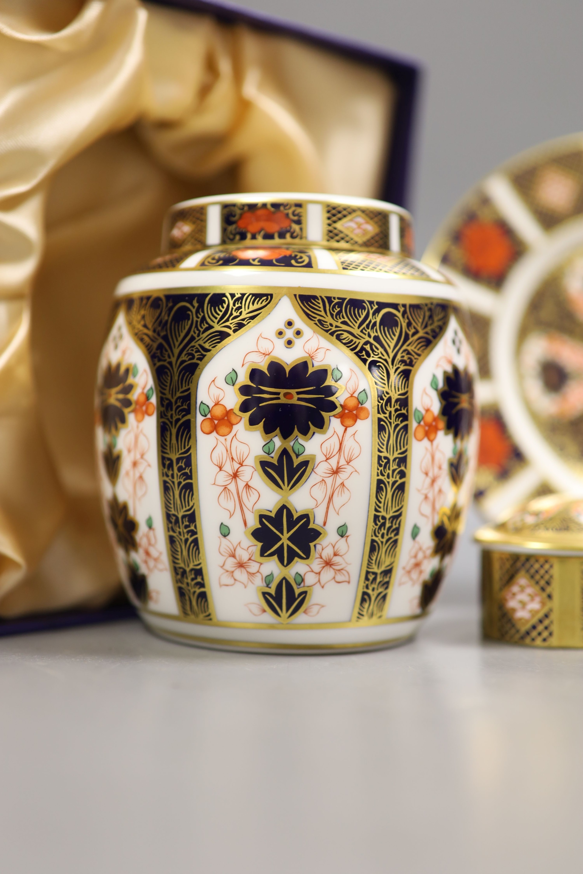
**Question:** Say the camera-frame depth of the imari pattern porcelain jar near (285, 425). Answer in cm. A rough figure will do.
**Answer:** The camera is separated from the imari pattern porcelain jar near (285, 425) by 32 centimeters.

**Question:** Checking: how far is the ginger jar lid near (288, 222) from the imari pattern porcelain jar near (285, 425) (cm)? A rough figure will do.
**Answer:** The estimated distance from the imari pattern porcelain jar near (285, 425) to the ginger jar lid near (288, 222) is 6 centimeters.

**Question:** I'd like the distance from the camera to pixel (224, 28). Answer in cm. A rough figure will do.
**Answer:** Measured from the camera, pixel (224, 28) is 40 centimeters away.

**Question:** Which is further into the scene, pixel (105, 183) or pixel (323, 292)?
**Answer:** Between pixel (105, 183) and pixel (323, 292), the greater distance from the camera belongs to pixel (105, 183).

